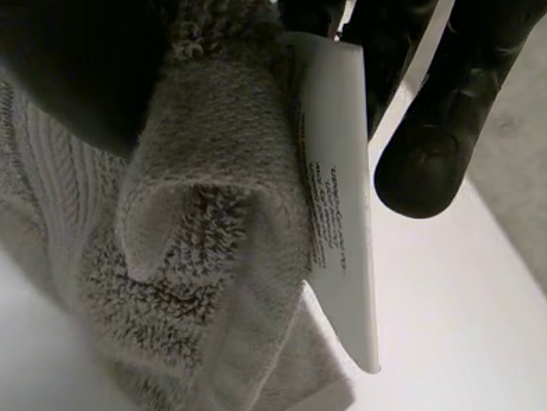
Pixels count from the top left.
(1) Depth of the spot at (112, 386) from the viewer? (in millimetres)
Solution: It's roughly 255 millimetres from the lens.
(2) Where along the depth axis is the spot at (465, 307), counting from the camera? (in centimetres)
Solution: Depth: 52.2 centimetres.
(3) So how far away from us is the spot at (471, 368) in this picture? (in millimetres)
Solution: Somewhere near 469 millimetres.
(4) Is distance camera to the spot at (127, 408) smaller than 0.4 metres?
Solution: yes
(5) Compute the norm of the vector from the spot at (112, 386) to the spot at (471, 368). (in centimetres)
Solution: Best guess: 32.9 centimetres.
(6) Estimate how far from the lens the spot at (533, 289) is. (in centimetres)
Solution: I'd estimate 66.1 centimetres.
